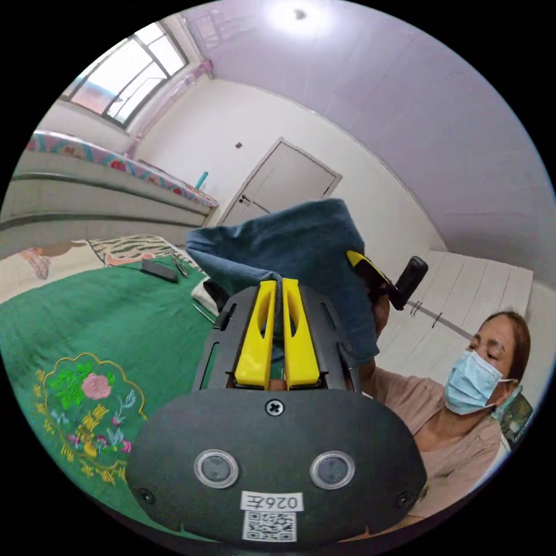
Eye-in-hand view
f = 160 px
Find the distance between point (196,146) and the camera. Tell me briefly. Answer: The camera is 2.23 metres from point (196,146).
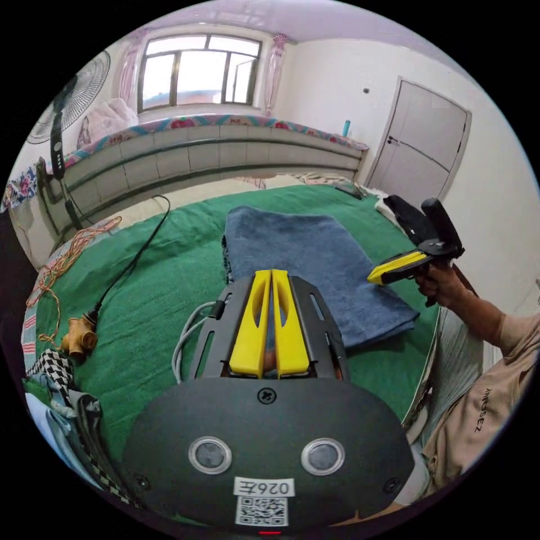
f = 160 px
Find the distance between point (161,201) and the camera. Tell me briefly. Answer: The camera is 0.57 metres from point (161,201).
